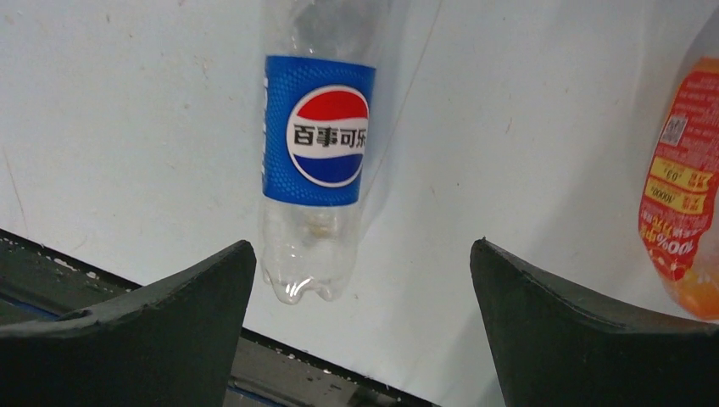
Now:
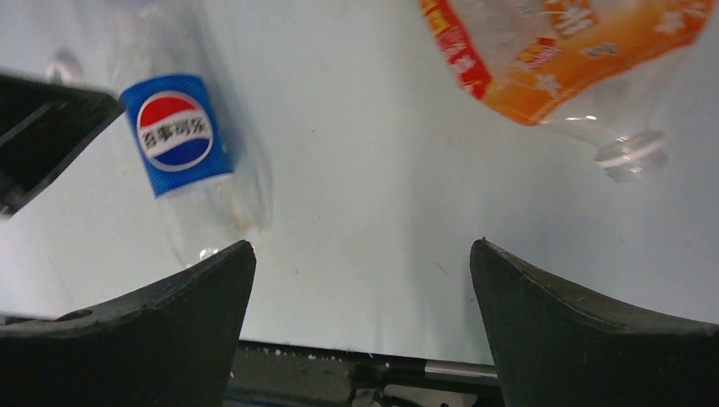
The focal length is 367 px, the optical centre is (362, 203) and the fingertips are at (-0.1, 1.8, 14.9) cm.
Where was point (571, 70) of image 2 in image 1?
out of view
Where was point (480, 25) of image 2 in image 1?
out of view
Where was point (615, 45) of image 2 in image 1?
out of view
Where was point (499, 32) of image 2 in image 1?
out of view
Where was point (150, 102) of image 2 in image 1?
[327, 91]
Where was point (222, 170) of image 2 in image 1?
[355, 197]
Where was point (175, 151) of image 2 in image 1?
[328, 162]
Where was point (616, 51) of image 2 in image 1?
out of view
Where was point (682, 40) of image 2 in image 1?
out of view
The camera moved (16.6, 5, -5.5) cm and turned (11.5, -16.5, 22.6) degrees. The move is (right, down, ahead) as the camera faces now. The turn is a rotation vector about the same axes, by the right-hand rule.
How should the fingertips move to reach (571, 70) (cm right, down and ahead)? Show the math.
In image 1: out of view, so can't triangulate
Depth ~ 17.3 cm
Right of the camera ~ 10.0 cm
Down from the camera ~ -6.4 cm
From the fingertips = (right, down, depth) - fingertips = (10.0, -6.4, 17.3) - (-0.1, 1.8, 14.9) = (10.1, -8.2, 2.4) cm
Between the fingers? no
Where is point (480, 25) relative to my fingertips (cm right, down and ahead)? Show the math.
In image 1: out of view, so can't triangulate
Depth ~ 18.3 cm
Right of the camera = (x - centre x) * depth / focal length = (480 - 362) * 18.3 / 367 = 5.9 cm
Down from the camera = (y - centre y) * depth / focal length = (25 - 203) * 18.3 / 367 = -8.9 cm
From the fingertips = (right, down, depth) - fingertips = (5.9, -8.9, 18.3) - (-0.1, 1.8, 14.9) = (6.0, -10.7, 3.4) cm
Between the fingers? no
